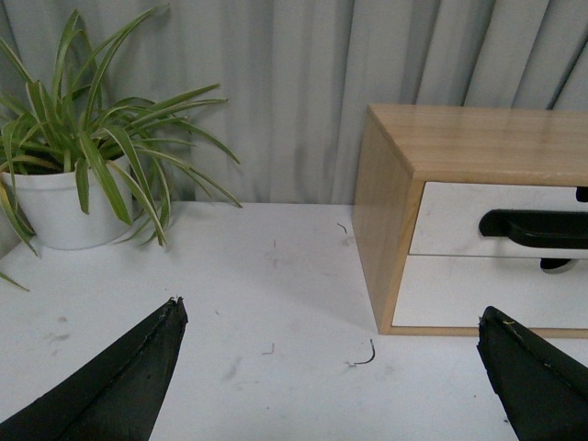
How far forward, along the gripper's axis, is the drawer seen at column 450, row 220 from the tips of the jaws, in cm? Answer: It's 22.4cm.
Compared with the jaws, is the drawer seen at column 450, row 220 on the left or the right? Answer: Right, no doubt.
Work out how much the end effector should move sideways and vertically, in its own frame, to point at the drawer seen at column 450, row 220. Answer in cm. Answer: The gripper should go 14.0cm right and 9.9cm down.
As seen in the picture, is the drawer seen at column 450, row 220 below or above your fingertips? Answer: In the picture, the drawer seen at column 450, row 220 is above the fingertips.
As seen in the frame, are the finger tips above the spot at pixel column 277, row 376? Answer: Yes.
